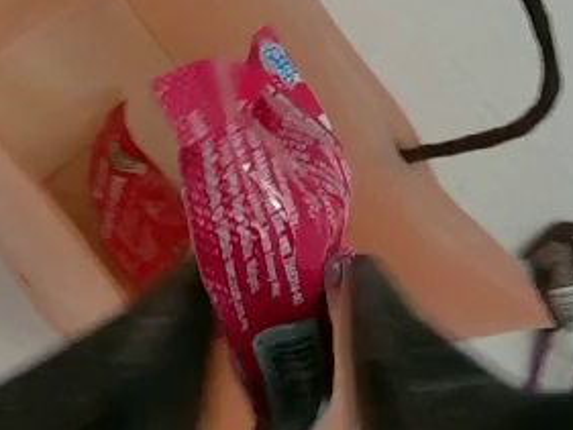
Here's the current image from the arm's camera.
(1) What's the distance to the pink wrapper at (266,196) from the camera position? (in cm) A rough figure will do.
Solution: 11 centimetres.
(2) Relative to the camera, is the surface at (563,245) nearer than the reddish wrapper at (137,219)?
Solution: No.
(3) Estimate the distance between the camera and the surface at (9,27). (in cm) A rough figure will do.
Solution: 43 centimetres.
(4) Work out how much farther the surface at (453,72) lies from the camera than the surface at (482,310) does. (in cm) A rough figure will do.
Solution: 30 centimetres.
